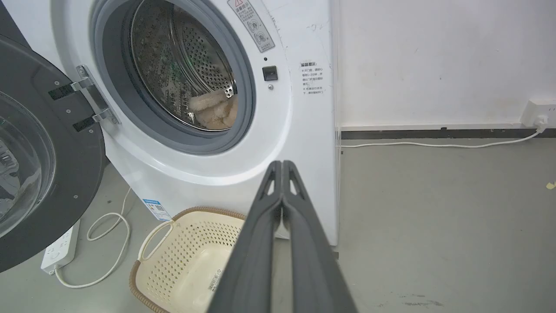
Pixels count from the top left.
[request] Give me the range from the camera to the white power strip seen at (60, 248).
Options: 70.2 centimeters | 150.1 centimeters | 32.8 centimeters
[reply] 70.2 centimeters
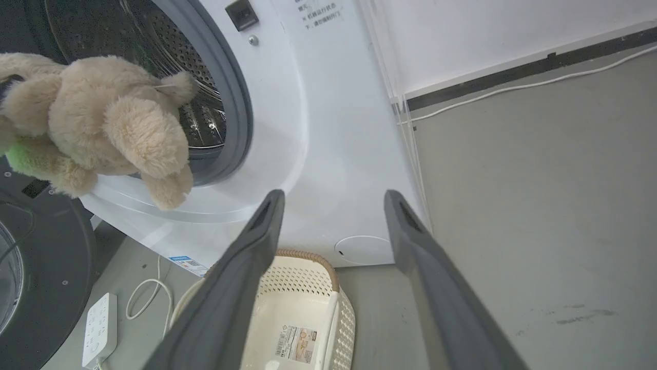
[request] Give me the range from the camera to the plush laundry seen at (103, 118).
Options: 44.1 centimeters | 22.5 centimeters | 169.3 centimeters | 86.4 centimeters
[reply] 22.5 centimeters
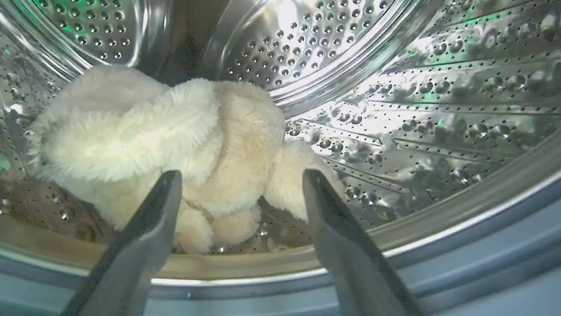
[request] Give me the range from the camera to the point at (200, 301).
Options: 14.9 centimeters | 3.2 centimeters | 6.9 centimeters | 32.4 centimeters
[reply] 14.9 centimeters
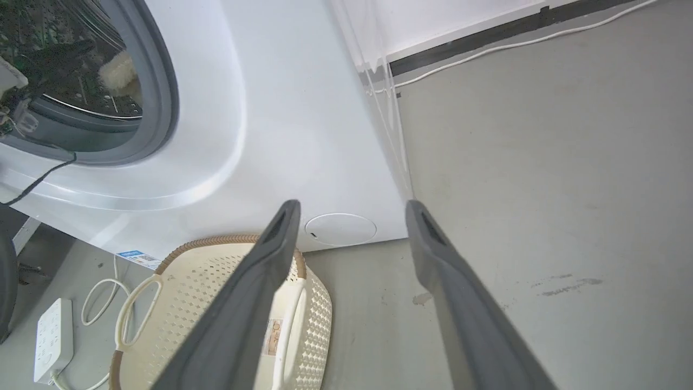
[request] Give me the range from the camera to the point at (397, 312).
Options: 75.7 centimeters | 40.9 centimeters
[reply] 40.9 centimeters
